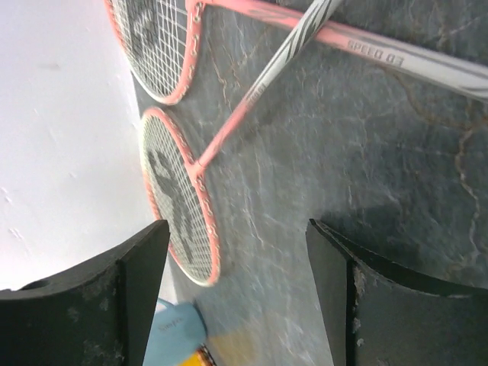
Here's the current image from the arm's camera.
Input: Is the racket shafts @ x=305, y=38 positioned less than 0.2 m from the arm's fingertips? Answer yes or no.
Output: Yes
